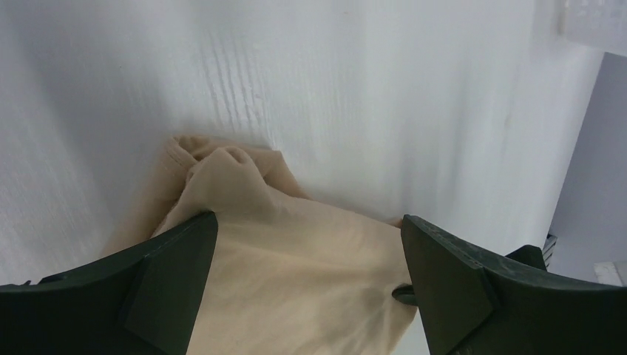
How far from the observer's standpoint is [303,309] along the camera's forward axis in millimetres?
229

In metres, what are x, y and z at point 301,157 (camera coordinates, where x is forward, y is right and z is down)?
(0.197, -0.007, -0.012)

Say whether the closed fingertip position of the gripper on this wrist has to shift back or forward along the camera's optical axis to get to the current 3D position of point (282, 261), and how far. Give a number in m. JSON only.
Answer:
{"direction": "forward", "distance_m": 0.047}

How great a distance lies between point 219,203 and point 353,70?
116 mm

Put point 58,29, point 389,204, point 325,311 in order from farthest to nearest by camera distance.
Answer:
point 389,204, point 325,311, point 58,29

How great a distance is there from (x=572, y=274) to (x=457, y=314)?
783 mm

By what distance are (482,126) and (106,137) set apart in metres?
0.32

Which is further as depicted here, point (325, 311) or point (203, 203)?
point (325, 311)

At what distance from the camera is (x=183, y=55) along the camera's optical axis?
14.0 cm

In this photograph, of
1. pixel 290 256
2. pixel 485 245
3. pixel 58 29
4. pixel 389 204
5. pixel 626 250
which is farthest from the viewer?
pixel 626 250

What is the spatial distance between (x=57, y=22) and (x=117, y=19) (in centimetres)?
1.9

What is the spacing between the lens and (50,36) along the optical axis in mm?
113

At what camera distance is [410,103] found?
0.24 metres

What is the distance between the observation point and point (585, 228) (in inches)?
23.88

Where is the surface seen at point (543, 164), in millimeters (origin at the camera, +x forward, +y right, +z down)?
(464, 338, -20)

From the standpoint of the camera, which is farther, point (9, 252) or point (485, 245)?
point (485, 245)

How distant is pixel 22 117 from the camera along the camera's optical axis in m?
0.12

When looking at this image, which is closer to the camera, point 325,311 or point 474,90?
point 325,311

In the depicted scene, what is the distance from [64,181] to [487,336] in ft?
0.52

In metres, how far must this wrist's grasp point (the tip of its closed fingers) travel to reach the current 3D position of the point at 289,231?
0.04

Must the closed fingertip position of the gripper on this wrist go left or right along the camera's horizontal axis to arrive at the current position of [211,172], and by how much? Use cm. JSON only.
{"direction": "left", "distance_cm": 4.0}

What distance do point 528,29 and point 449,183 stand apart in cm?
16.9

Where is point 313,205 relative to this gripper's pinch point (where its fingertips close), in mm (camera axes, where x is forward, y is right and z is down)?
(42, 3, -2)

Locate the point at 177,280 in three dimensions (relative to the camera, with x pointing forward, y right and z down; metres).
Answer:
(0.103, -0.044, 0.033)

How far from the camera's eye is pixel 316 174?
0.21 metres

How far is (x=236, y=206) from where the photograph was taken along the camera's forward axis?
15.2 centimetres

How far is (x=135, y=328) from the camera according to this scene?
0.08 metres
